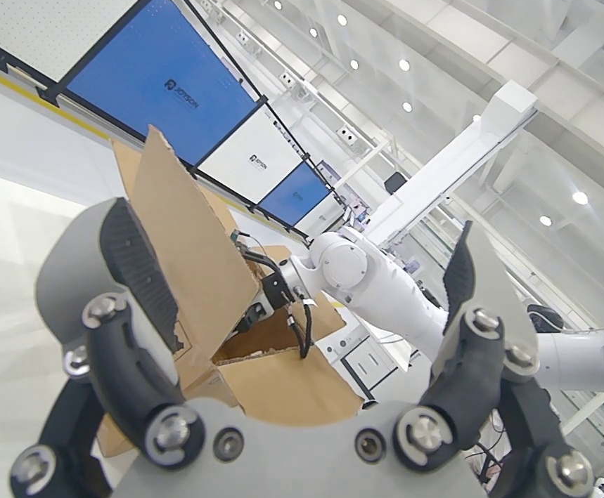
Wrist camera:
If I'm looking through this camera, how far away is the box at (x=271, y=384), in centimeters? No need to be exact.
39 cm.
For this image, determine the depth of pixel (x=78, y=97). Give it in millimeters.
2265 mm.
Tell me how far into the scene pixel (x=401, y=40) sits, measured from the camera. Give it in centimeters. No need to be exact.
572 cm.
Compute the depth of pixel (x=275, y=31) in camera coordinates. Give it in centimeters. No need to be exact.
673 cm.
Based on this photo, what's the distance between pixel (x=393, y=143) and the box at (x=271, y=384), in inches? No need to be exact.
280 in.
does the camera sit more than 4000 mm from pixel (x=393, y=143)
Yes.
